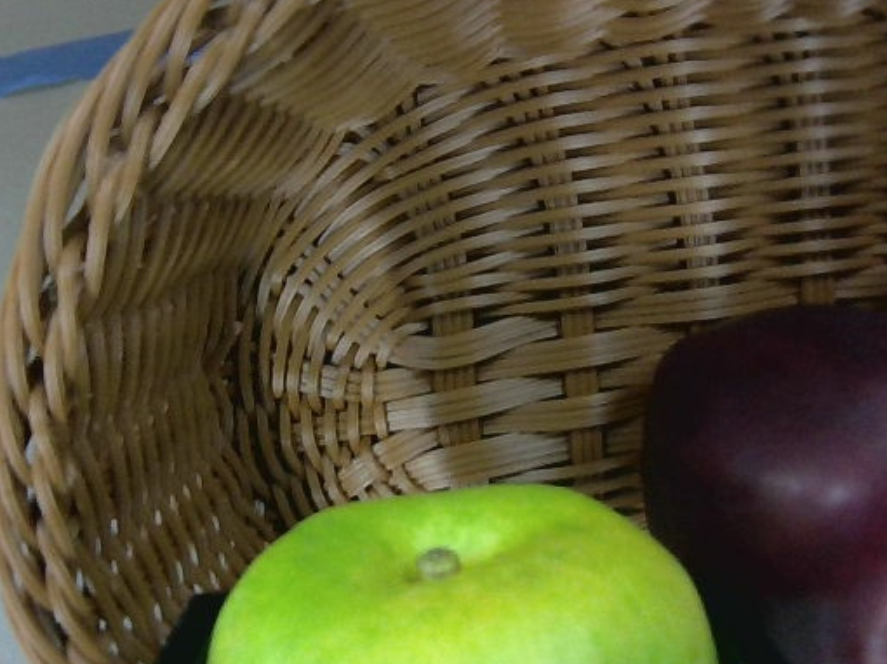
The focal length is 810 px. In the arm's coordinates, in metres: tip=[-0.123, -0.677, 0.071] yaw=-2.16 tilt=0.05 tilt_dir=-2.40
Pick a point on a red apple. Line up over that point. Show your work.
Red apple: pixel (795, 452)
Going straight down, the gripper lands at: (424, 508)
Gap right in the image ≈ 0.064 m
Gap up in the image ≈ 0.032 m
Image right, in the arm's axes = (cos(yaw), sin(yaw)) = (cos(-2.16), sin(-2.16)) = (-0.556, -0.831)
Image up, in the arm's axes = (-sin(yaw), cos(yaw)) = (0.831, -0.556)
Move = gap right · image right + gap up · image up = 0.064 · (-0.556, -0.831) + 0.032 · (0.831, -0.556) = (-0.009, -0.071) m
Goal = tip + move = (-0.123, -0.677) + (-0.009, -0.071) = (-0.132, -0.748) m
Length of the move = √((-0.009)² + (-0.071)²) = 0.072 m
Already lined up (within 0.02 m)? 0.072 ≥ 0.02, so no
